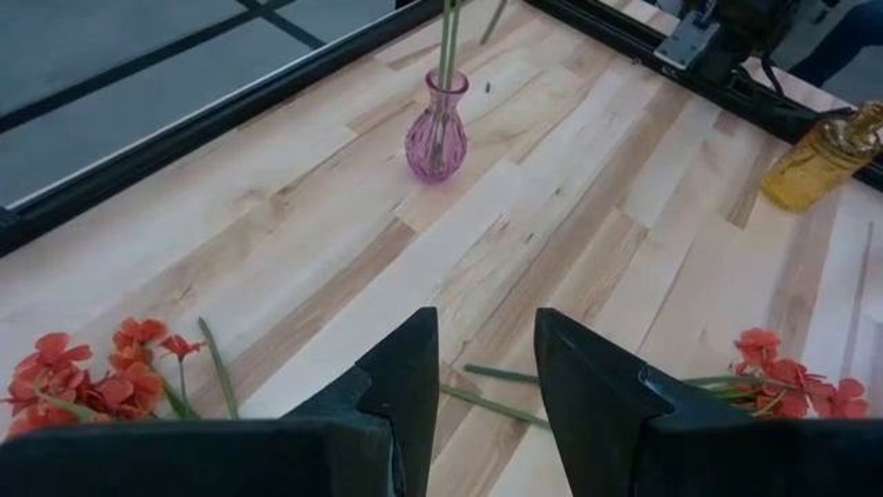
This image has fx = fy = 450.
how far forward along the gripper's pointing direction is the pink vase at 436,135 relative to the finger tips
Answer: 33.1 cm
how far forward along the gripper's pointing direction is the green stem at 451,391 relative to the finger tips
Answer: 19.4 cm
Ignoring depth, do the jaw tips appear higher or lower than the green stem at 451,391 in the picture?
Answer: higher
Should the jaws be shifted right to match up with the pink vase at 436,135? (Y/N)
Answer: N
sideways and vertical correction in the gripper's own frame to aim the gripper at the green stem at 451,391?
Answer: left: 0.6 cm and down: 16.5 cm
